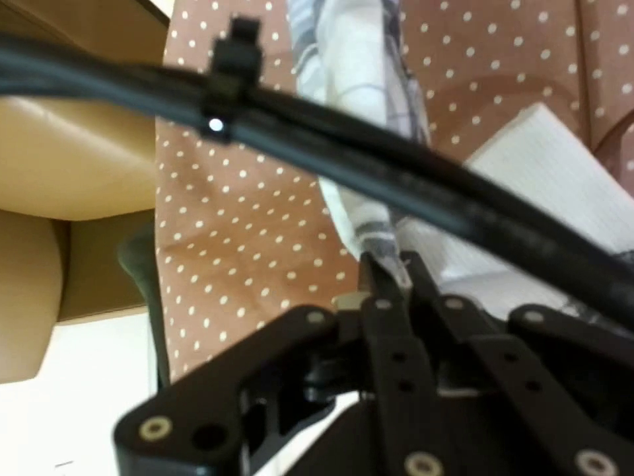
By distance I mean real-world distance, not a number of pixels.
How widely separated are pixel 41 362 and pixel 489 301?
4.686ft

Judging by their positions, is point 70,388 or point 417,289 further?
point 70,388

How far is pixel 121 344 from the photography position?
155.8 centimetres

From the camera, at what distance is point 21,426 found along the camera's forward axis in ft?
4.492

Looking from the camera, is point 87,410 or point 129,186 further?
point 87,410

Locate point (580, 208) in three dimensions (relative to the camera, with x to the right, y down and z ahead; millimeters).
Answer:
(103, -12, 192)

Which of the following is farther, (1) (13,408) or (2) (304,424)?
(1) (13,408)

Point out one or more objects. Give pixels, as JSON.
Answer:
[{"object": "black cable", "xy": [441, 178]}, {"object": "checked garment", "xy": [352, 79]}]

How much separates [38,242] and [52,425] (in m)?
0.608

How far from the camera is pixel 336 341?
12.0 centimetres

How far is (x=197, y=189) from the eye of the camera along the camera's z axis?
1.063 ft

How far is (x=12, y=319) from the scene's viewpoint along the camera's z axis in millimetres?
1154

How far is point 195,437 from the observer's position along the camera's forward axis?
0.274 feet

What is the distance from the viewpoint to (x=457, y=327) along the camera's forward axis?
0.391 feet

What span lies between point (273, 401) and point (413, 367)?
0.033m

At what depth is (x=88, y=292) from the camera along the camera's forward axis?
4.182ft

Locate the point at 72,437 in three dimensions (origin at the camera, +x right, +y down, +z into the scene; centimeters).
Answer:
(-76.0, 62.1, 149.2)

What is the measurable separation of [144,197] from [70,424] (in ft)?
2.639
